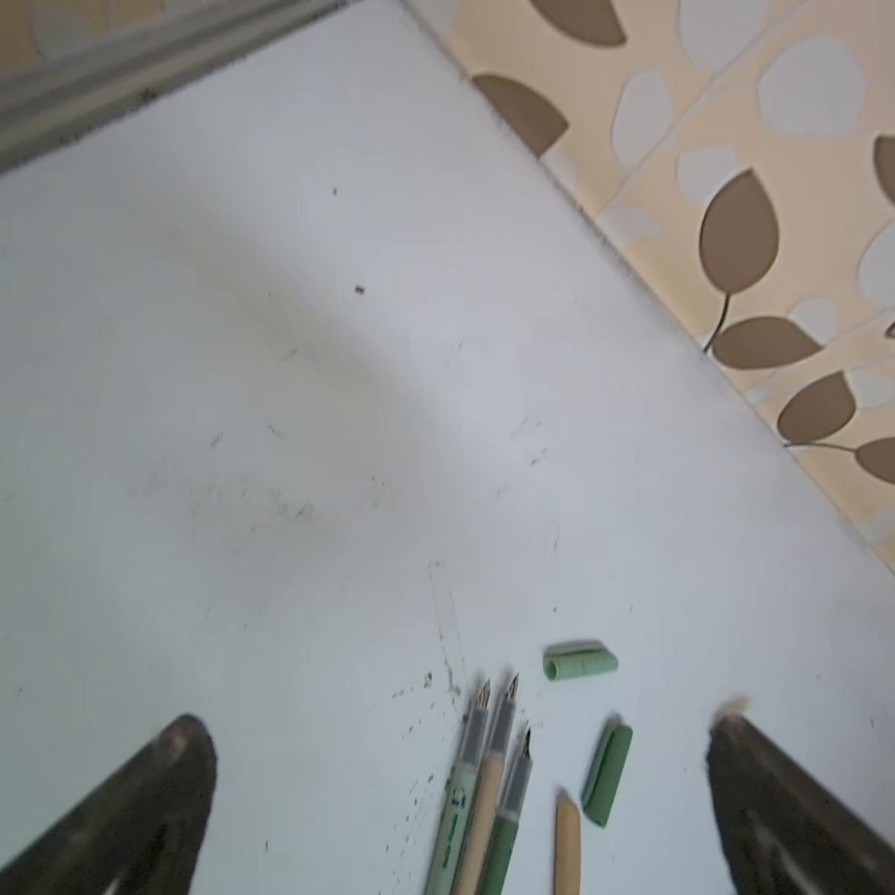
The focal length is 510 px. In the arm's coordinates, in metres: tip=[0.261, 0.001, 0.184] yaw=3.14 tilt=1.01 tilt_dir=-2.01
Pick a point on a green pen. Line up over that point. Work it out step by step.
Green pen: pixel (465, 768)
Where the gripper would land: (244, 712)
Error right in the image ≈ 0.117 m
Error up in the image ≈ -0.029 m
Image right, in the arm's axes = (cos(yaw), sin(yaw)) = (cos(3.14), sin(3.14)) = (-1.000, 0.002)
Image up, in the arm's axes = (-sin(yaw), cos(yaw)) = (-0.002, -1.000)
Move = error right × image right + error up × image up = 0.117 × (-1.000, 0.002) + (-0.029) × (-0.002, -1.000) = (-0.117, 0.029) m
New position = tip + move = (0.261, 0.001) + (-0.117, 0.029) = (0.144, 0.030) m
Length of the move = √((-0.117)² + 0.029²) = 0.121 m
Already lined up (within 0.02 m)? 0.121 ≥ 0.02, so no
